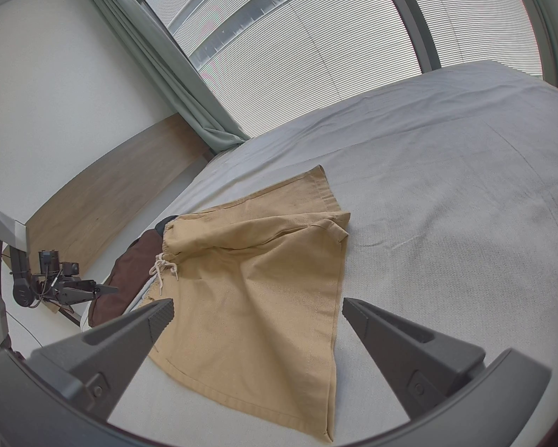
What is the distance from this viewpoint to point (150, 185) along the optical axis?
0.936 m

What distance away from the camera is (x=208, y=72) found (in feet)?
3.109

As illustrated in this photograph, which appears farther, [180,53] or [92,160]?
[180,53]

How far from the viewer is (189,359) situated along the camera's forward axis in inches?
8.03

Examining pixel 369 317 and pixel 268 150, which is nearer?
pixel 369 317

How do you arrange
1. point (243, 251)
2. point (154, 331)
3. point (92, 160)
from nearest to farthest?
point (154, 331) → point (243, 251) → point (92, 160)

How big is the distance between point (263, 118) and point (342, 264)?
1.222 m

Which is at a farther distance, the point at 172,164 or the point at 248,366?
the point at 172,164

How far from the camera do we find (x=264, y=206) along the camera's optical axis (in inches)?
15.84

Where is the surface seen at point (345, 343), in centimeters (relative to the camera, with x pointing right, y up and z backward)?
(6.6, -11.6, -15.8)

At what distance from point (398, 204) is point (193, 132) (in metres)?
1.470

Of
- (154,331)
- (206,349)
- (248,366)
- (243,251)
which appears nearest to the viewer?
(154,331)

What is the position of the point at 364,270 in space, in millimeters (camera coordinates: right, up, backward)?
(98, -55, -201)

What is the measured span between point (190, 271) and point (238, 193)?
0.283 m

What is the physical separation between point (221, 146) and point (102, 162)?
80.7cm

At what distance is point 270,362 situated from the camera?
6.76 inches

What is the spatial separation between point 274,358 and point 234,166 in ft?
2.621

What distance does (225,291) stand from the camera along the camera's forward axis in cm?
26.7

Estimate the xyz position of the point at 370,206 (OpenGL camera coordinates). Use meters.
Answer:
(0.138, 0.024, -0.262)

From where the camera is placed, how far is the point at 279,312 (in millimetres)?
188

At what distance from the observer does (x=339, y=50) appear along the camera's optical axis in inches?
29.61

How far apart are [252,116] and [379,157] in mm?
1089

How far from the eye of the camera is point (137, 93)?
0.881 m
